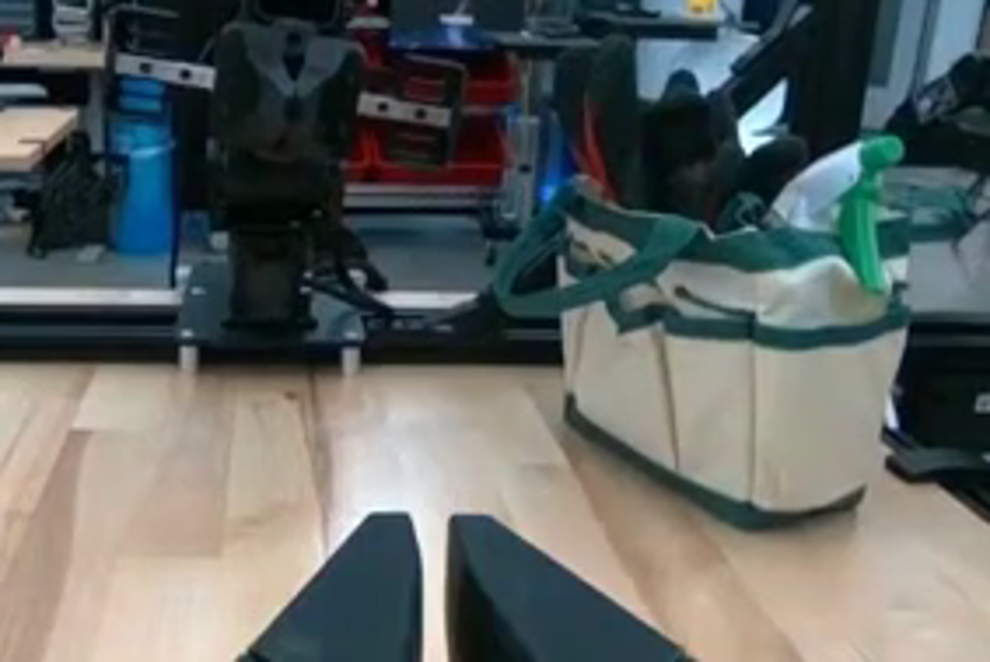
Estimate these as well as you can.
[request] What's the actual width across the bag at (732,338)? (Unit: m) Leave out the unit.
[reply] 0.168
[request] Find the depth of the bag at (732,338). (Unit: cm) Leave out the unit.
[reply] 51.9
